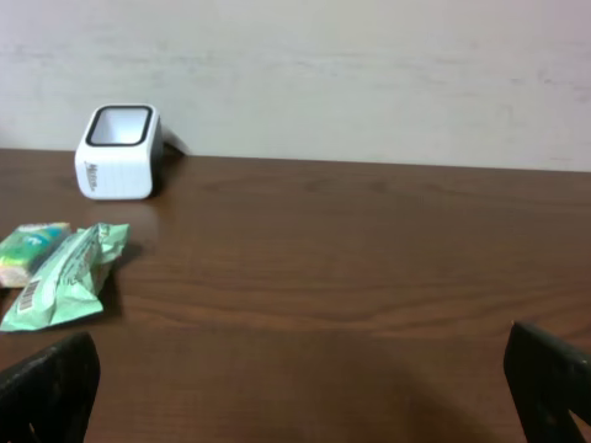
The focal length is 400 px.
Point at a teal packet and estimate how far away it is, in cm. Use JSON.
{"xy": [58, 297], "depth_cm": 29.8}
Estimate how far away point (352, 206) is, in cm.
49.4
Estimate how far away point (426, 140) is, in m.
0.593
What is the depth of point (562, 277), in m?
0.383
